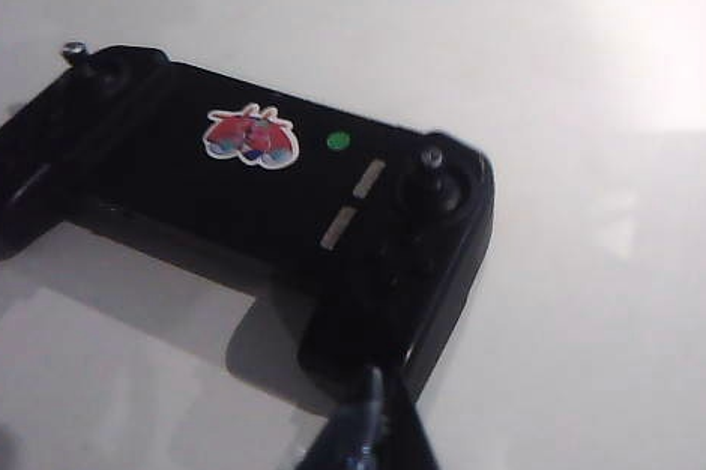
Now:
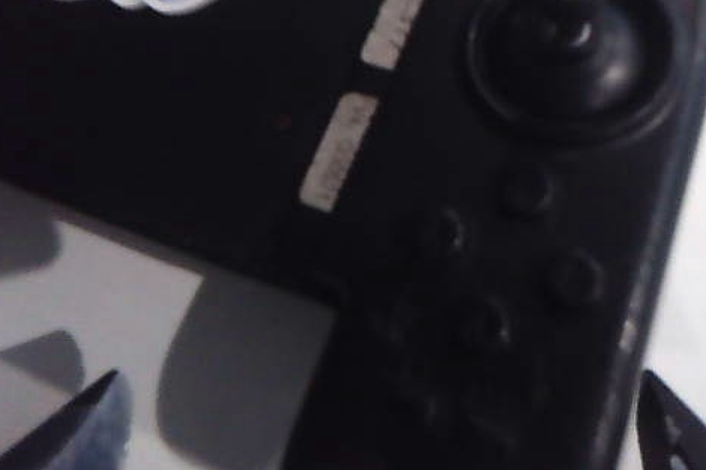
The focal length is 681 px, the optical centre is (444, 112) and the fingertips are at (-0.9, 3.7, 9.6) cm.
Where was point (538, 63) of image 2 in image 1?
[422, 193]
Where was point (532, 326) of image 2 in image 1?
[406, 279]
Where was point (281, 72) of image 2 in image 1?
[317, 196]
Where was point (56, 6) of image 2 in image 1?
[215, 162]
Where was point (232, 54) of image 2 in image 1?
[295, 187]
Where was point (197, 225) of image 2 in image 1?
[275, 251]
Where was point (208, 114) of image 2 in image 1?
[283, 210]
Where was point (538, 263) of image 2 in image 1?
[411, 259]
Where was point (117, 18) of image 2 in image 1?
[245, 169]
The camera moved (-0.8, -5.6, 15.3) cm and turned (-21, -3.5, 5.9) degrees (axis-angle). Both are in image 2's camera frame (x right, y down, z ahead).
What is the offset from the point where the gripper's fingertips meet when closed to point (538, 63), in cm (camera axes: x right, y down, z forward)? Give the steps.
In image 1: (422, 193)
Lens distortion: small
With the camera's turn undone = (422, 193) rotated by (21, 3.5, -5.9) degrees = (459, -60)
Shift in y = -60 - 63 = -123 px
Pixels from centre = -60 - 112 = -172 px
Depth = (focal length * move down - pixels from centre * move ahead) / shift = (681 * (-5.6) - (-172) * 15.3) / (-123) = (-3813.6 - (-2631.6)) / (-123) = -1182 / (-123) = 9.6 cm
Right of the camera = (x - centre x) * depth / focal length = (538 - 444) * 9.6 / 681 = 1.3 cm
Down from the camera = (y - centre y) * depth / focal length = (63 - 112) * 9.6 / 681 = -0.7 cm
Offset = (right, down, depth) - fingertips = (1.3, -0.7, 9.6) - (-0.9, 3.7, 9.6) = (2.2, -4.4, 0.0) cm
Between the fingers? no
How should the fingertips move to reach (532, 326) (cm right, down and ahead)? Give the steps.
In image 1: (406, 279)
Lens distortion: small
With the camera's turn undone = (406, 279) rotated by (21, 3.5, -5.9) degrees = (453, 27)
Shift in y = 27 - 326 = -299 px
Pixels from centre = 27 - 112 = -85 px
Depth = (focal length * move down - pixels from centre * move ahead) / shift = (681 * (-5.6) - (-85) * 15.3) / (-299) = (-3813.6 - (-1300.5)) / (-299) = -2513.1 / (-299) = 8.4 cm
Right of the camera = (x - centre x) * depth / focal length = (532 - 444) * 8.4 / 681 = 1.1 cm
Down from the camera = (y - centre y) * depth / focal length = (326 - 112) * 8.4 / 681 = 2.6 cm
Offset = (right, down, depth) - fingertips = (1.1, 2.6, 8.4) - (-0.9, 3.7, 9.6) = (2.0, -1.1, -1.2) cm
Between the fingers? maybe
